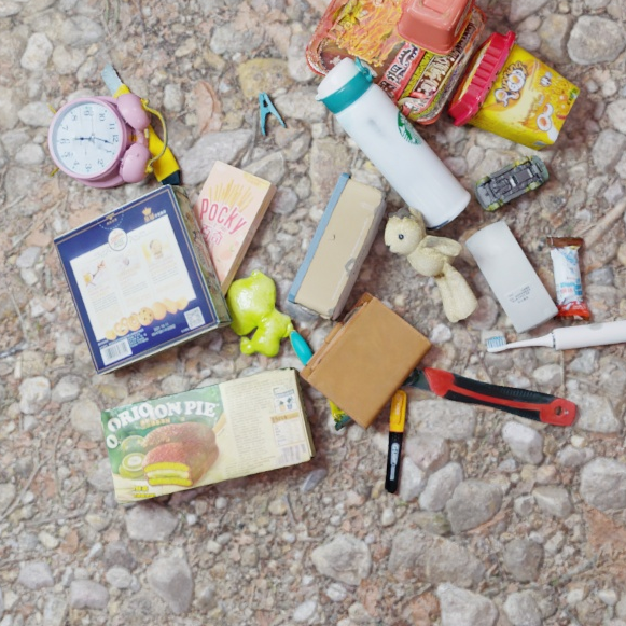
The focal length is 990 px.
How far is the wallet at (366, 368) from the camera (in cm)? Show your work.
Edges: (401, 316), (332, 404)
Real size across the view ≈ 13.4 cm
Size in pixels = √((401 - 332)² + (404 - 316)²) = 112 px
Distance = focal length · real size / size in pixels = 990 · 13.4 / 112 = 118.4 cm
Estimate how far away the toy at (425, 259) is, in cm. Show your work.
Edges: (391, 215), (473, 312)
Real size across the view ≈ 15.2 cm
Size in pixels = √((473 - 391)² + (312 - 215)²) = 127 px
Distance = focal length · real size / size in pixels = 990 · 15.2 / 127 = 118.5 cm
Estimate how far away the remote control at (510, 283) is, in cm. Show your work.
Edges: (483, 227), (540, 325)
Real size across the view ≈ 13.7 cm
Size in pixels = √((540 - 483)² + (325 - 227)²) = 113 px
Distance = focal length · real size / size in pixels = 990 · 13.7 / 113 = 120.0 cm
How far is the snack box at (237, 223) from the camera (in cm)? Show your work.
Edges: (272, 183), (221, 290)
Real size across the view ≈ 14.7 cm
Size in pixels = √((272 - 221)² + (290 - 183)²) = 119 px
Distance = focal length · real size / size in pixels = 990 · 14.7 / 119 = 122.3 cm
